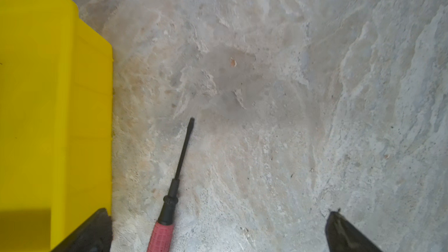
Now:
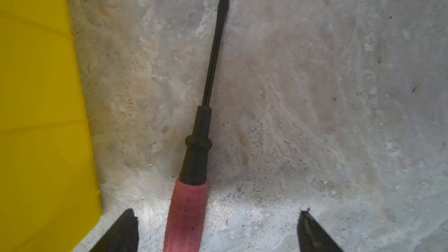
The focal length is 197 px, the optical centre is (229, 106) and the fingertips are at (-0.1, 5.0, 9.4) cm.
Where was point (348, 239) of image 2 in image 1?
out of view
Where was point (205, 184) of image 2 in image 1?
[171, 225]
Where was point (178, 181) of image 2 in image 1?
[156, 222]
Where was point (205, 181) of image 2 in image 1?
[172, 223]
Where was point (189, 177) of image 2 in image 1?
[162, 220]
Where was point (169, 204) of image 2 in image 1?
[150, 237]
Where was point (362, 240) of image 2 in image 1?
out of view
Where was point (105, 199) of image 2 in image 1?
[113, 231]
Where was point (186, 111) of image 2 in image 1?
[166, 180]
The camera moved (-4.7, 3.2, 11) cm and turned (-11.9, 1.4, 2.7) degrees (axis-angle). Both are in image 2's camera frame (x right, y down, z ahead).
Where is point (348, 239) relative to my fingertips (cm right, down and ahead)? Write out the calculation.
Match in image 1: out of view, so can't triangulate
Estimated depth ≈ 12.8 cm
Right of the camera ≈ 7.8 cm
Down from the camera ≈ 8.1 cm
Offset = (right, down, depth) - fingertips = (7.8, 8.1, 12.8) - (-0.1, 5.0, 9.4) = (7.9, 3.1, 3.4) cm
Is that point where the fingertips would close? no
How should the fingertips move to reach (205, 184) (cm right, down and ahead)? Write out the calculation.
Match in image 1: (171, 225)
Lens distortion: small
With the camera's turn undone = (171, 225) rotated by (11.9, -1.4, -2.7) degrees = (176, 178)
Shift in x = 176 - 205 = -29 px
Pixels from centre = 176 - 229 = -53 px
Depth = (focal length · move right - pixels from centre · move ahead) / shift = (197 · (-4.7) - (-53) · 11) / (-29) = (-925.9 - (-583)) / (-29) = -342.9 / (-29) = 11.8 cm
Right of the camera ≈ -1.5 cm
Down from the camera ≈ 4.4 cm
Offset = (right, down, depth) - fingertips = (-1.5, 4.4, 11.8) - (-0.1, 5.0, 9.4) = (-1.4, -0.6, 2.4) cm
Is that point where the fingertips would close? no
